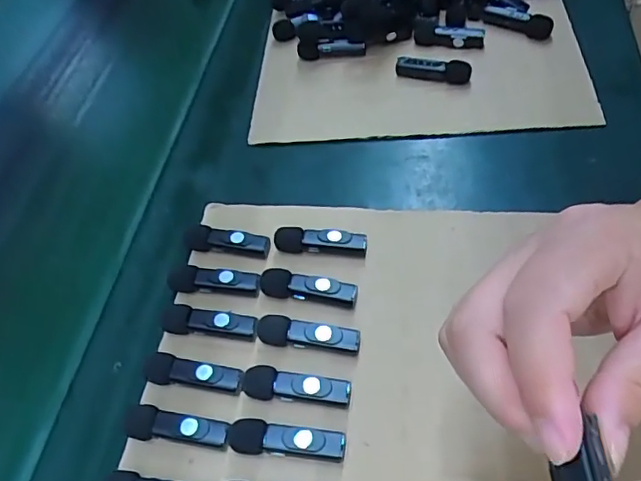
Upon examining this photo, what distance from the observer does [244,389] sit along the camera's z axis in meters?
0.32

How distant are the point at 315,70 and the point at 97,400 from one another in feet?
1.15

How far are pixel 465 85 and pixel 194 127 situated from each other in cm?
24.7

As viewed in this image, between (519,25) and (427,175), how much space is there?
189mm

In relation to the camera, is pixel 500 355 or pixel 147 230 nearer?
pixel 500 355

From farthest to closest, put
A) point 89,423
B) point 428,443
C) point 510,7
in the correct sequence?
point 510,7 → point 89,423 → point 428,443

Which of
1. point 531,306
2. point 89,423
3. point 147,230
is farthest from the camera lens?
point 147,230

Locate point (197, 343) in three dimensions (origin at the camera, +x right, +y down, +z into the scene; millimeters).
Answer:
(-82, 69, 355)

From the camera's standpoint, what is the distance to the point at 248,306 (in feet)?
1.21

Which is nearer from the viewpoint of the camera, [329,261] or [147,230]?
[329,261]

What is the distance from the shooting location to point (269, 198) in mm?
421

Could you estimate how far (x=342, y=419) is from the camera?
313 mm

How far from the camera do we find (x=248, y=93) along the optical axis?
0.50 m

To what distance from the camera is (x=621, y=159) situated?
410 millimetres

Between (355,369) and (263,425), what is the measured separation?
6.5 cm

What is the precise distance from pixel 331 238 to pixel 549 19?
0.31 meters

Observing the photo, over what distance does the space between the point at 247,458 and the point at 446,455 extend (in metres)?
0.11

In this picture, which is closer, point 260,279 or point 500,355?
point 500,355

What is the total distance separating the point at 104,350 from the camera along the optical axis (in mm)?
374

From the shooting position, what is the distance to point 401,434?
0.30 metres

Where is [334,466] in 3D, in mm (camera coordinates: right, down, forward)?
(8, 126, 297)

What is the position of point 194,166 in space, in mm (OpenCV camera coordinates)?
(-107, -63, 452)

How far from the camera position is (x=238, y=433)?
307 mm
